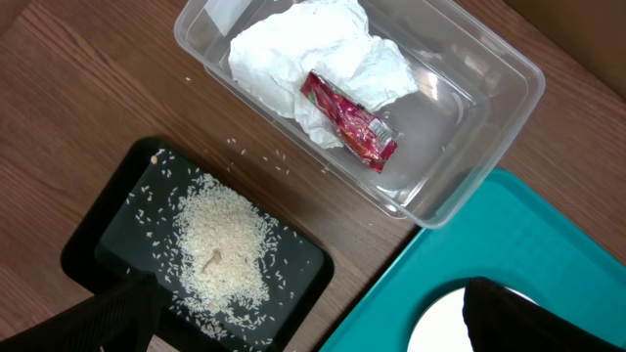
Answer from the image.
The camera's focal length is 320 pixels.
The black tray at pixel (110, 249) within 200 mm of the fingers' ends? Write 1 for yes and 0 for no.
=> 0
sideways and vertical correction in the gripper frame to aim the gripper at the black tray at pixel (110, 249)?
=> 256 mm to the left; 181 mm down
